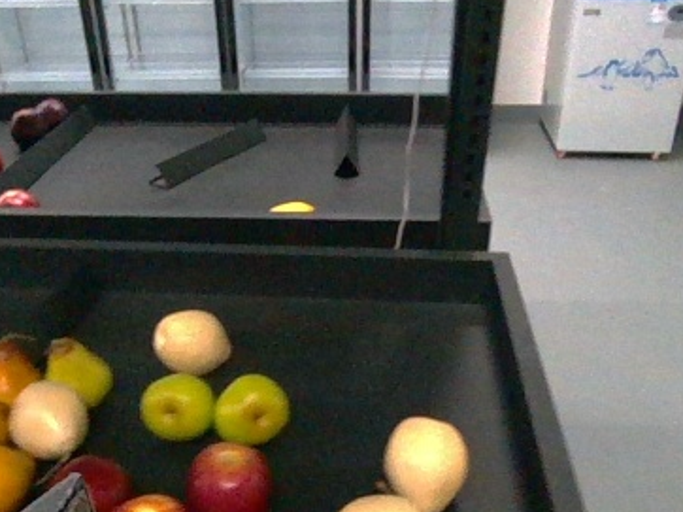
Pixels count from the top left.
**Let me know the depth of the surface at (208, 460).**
655 millimetres.

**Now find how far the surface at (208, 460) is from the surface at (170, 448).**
118 millimetres.

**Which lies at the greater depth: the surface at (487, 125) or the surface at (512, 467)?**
The surface at (487, 125).

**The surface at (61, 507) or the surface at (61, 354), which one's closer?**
The surface at (61, 507).

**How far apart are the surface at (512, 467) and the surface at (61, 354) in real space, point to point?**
499 millimetres.

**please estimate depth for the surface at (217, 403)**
759 millimetres.

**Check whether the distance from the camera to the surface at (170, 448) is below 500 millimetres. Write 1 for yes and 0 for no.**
0

